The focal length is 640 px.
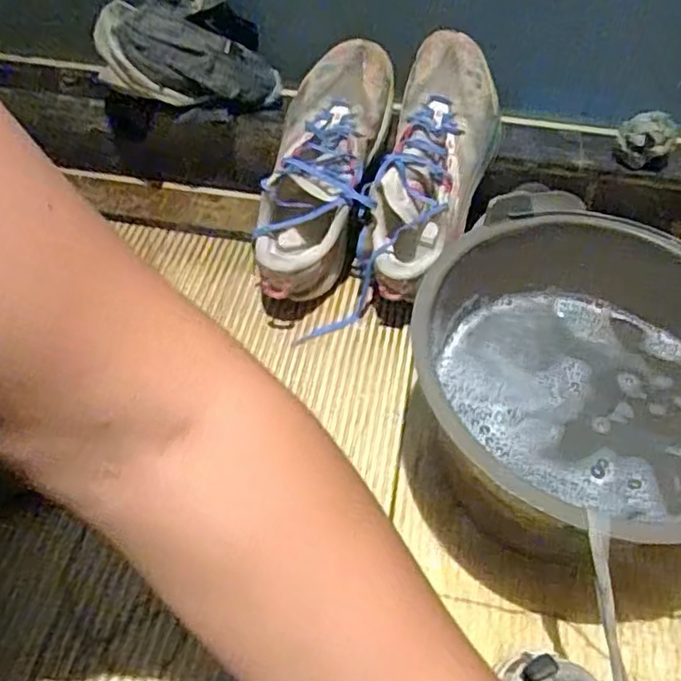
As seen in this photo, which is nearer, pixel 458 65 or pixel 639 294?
pixel 639 294

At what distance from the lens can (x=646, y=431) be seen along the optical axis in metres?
0.458

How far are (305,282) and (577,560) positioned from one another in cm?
34.7

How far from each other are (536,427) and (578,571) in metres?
0.117

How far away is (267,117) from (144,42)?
136 mm

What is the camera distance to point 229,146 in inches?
28.99

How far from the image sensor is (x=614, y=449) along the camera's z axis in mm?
452

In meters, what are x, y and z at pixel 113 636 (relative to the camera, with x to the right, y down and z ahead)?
(-0.161, 0.214, 0.493)

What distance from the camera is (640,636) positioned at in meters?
0.472

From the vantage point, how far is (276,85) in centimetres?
70.2

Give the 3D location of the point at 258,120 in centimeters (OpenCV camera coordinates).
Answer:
(-8.7, -24.2, 71.0)

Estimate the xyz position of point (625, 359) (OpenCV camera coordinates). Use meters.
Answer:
(0.244, 0.016, 0.518)

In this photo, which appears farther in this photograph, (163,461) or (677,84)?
(677,84)

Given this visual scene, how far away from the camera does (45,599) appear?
19.70 inches

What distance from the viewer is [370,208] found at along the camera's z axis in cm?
60.4

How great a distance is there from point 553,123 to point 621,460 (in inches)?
16.90

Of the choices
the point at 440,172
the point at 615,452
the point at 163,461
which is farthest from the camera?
the point at 440,172

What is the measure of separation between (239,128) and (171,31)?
0.364 ft

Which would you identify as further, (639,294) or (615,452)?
(639,294)

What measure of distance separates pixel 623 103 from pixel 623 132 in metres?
0.054

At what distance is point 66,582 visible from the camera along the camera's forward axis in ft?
1.660

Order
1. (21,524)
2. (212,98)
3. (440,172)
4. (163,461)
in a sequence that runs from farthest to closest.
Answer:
(212,98) > (440,172) > (21,524) > (163,461)

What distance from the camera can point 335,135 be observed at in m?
0.638
